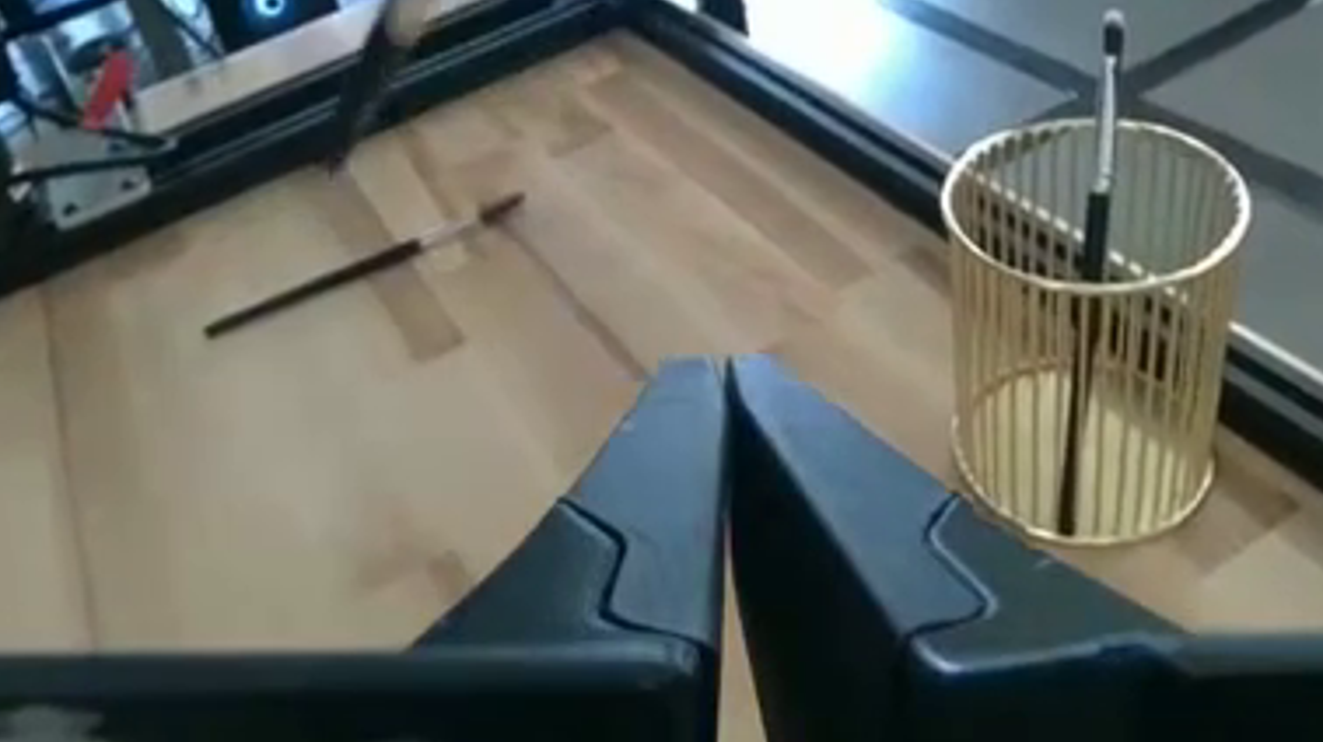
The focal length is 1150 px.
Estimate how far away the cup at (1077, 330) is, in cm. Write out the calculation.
True span: about 7.3 cm
Opposite edges: (953, 330), (1230, 330)
Apparent span = 1230 - 953 = 277 px
Depth = focal length * true span / apparent span = 1150 * 7.3 / 277 = 30.3 cm
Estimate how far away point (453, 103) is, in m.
0.646
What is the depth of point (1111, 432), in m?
0.323
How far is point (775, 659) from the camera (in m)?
0.086
